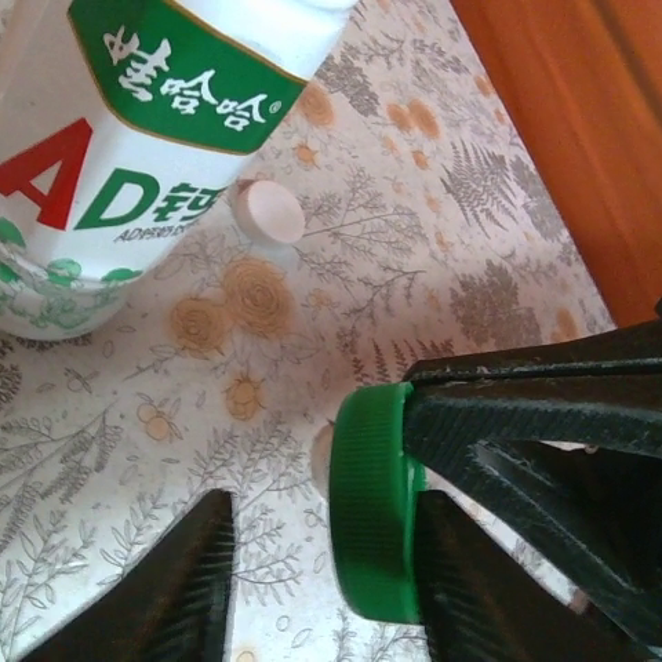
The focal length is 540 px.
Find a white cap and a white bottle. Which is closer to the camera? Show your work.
White cap: pixel (266, 210), depth ≈ 28.9 cm
White bottle: pixel (126, 109), depth ≈ 10.4 cm
Comparison: 10.4 < 28.9
Closer: white bottle
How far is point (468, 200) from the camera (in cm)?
47.5
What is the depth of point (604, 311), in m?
0.600
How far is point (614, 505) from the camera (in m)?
0.124
